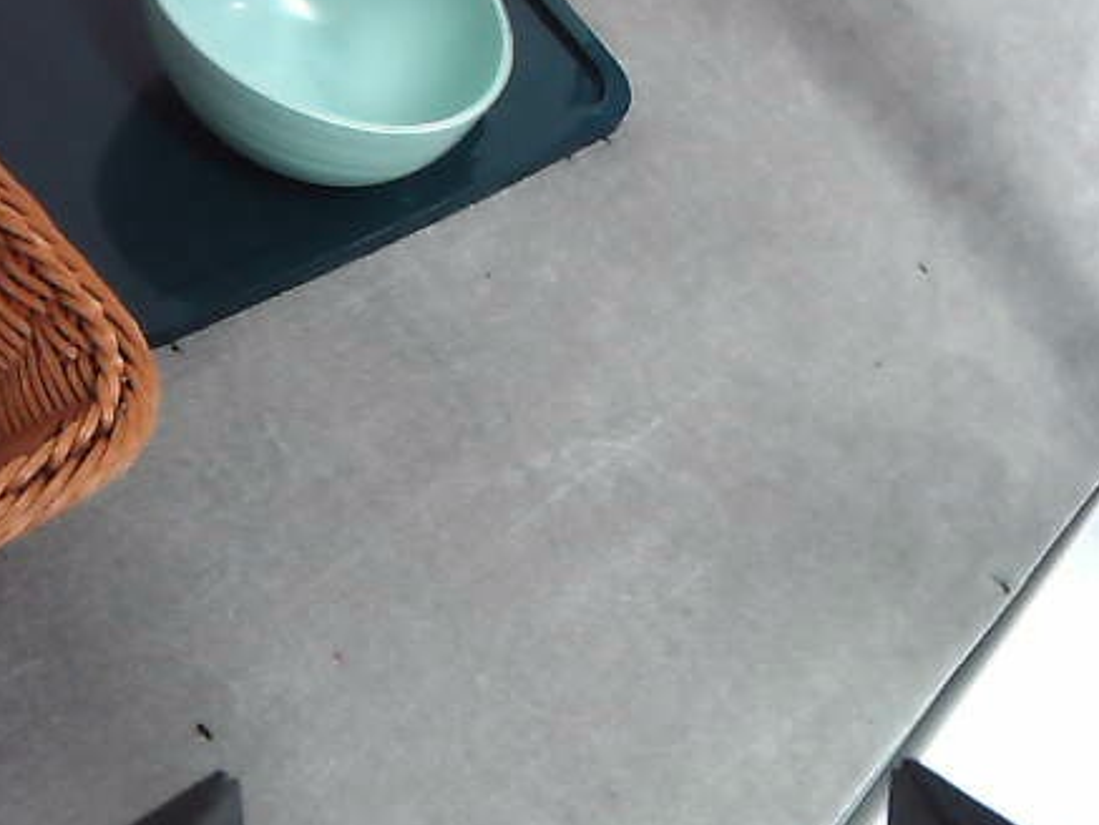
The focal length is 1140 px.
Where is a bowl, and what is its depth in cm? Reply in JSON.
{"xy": [340, 64], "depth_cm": 43.0}
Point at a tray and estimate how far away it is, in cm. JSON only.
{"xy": [16, 13], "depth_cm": 38.2}
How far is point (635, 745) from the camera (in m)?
0.37
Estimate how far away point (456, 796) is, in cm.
33.7
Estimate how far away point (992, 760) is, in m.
0.43
